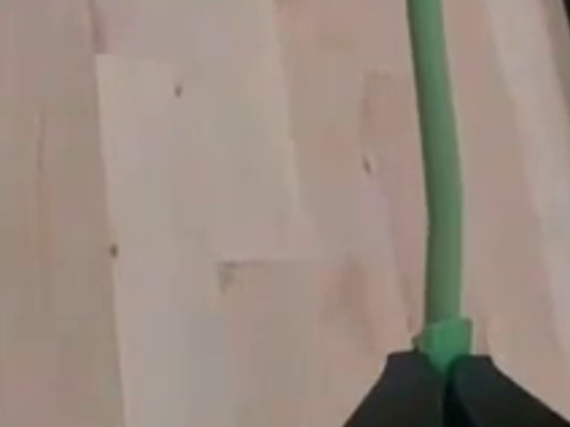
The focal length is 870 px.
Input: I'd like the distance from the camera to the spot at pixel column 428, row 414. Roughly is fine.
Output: Roughly 0.09 metres
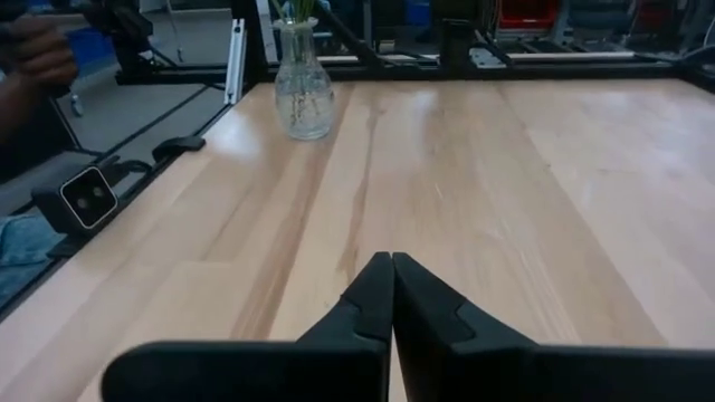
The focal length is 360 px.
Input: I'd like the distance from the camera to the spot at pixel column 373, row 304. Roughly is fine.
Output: Roughly 0.07 metres
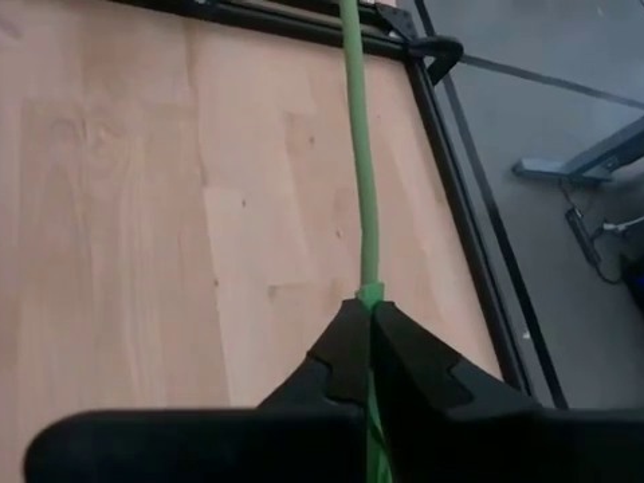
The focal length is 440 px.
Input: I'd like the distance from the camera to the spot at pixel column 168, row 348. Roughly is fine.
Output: Roughly 0.34 metres
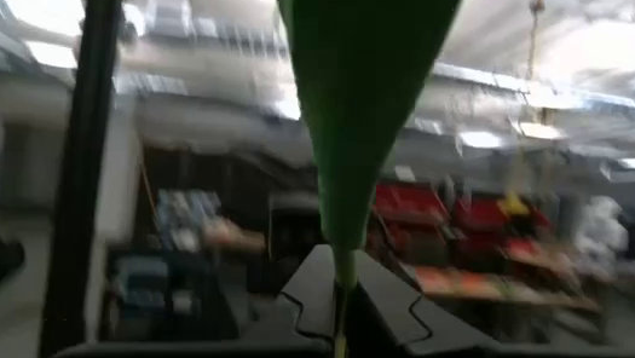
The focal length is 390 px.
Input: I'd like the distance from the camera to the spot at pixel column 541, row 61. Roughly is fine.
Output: Roughly 3.95 metres
